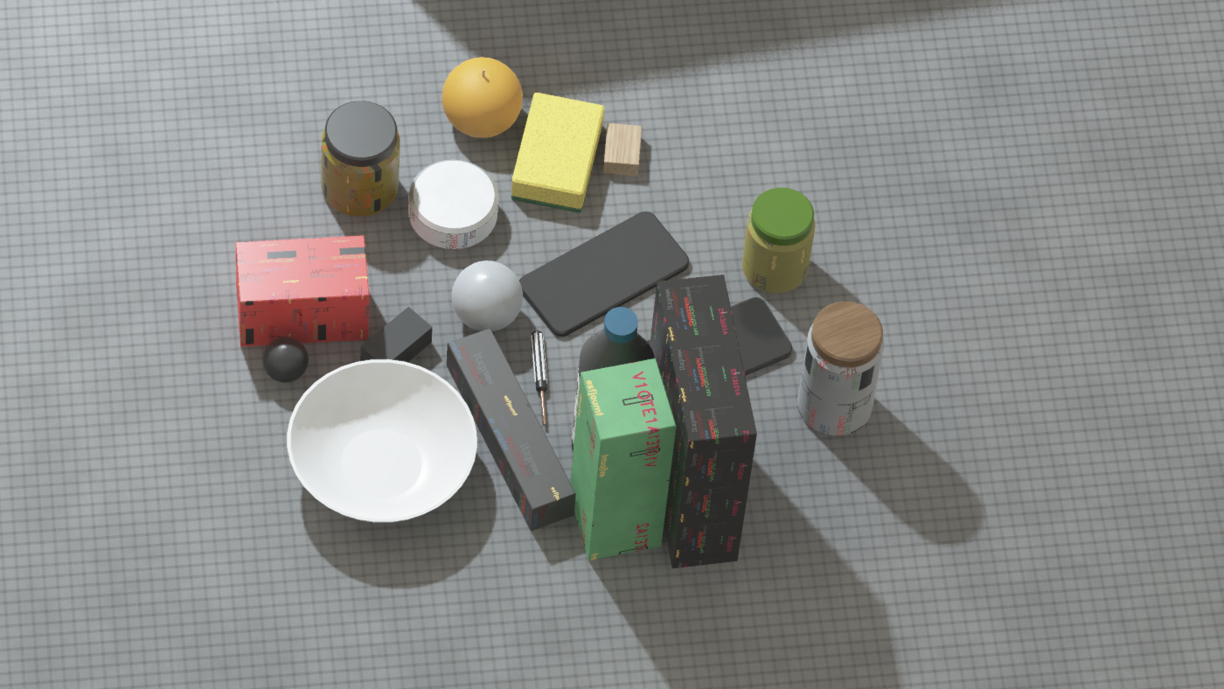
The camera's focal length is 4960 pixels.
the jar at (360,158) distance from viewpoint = 4.6 m
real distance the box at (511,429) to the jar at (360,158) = 0.3 m
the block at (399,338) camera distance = 4.6 m
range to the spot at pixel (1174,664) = 4.5 m
